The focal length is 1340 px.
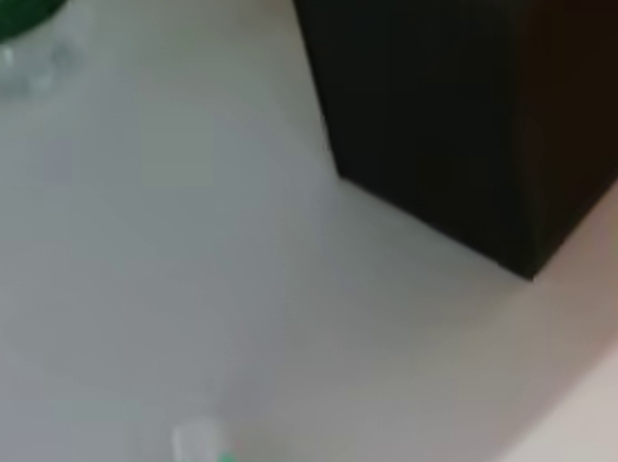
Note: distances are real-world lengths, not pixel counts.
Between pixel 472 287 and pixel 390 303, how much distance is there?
2.3cm

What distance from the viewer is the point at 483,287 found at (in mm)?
383

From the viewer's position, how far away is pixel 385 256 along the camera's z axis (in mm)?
395

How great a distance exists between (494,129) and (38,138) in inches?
6.98

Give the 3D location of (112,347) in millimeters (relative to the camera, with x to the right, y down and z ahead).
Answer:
(-58, 34, 391)

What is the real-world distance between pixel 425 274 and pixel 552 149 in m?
0.062

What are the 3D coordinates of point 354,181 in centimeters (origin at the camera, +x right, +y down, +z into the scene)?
(1.4, -1.5, 40.8)

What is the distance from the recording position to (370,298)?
0.387 meters

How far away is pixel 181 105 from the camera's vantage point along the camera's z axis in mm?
446

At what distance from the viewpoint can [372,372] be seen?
0.372 m

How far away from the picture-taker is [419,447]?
14.03 inches

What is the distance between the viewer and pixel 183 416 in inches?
14.69

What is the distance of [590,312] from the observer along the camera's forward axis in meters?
0.373

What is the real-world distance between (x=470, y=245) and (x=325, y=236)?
0.044 m

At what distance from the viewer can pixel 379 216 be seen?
40.5 centimetres

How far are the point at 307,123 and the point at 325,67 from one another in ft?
0.217

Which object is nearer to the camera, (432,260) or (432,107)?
(432,107)

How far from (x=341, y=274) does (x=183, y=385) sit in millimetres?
57

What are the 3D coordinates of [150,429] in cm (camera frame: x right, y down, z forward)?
(-4.4, 5.5, 37.2)

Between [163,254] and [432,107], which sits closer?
[432,107]
